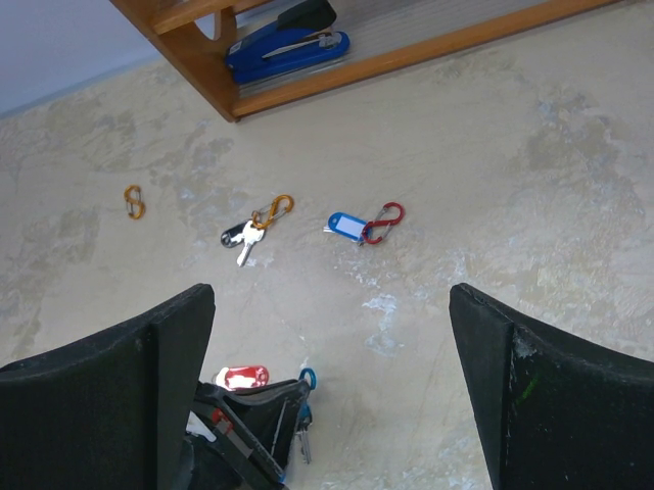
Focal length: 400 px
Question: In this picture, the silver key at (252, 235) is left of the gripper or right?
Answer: I'm going with left.

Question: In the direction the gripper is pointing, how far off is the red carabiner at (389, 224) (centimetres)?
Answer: Estimated 19.4cm.

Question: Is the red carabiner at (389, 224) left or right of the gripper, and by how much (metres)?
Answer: For the red carabiner at (389, 224): 0.058m to the right.

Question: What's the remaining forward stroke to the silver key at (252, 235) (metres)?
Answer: 0.215m ahead.

